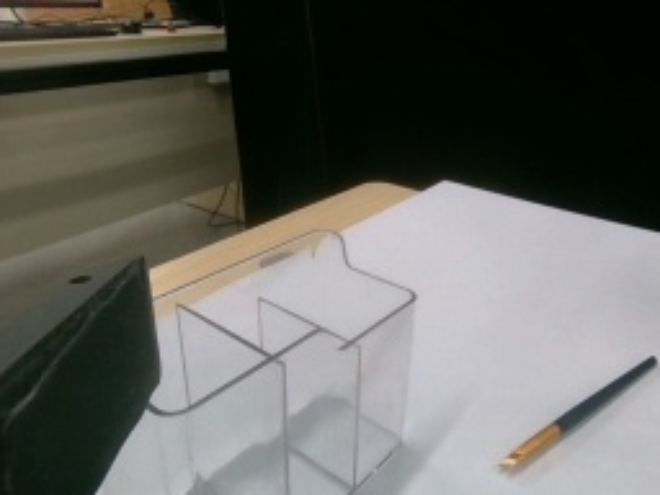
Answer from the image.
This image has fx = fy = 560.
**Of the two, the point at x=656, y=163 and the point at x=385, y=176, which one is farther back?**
the point at x=385, y=176

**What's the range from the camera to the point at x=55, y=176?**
1.47 m

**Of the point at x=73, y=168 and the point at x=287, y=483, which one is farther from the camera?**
the point at x=73, y=168

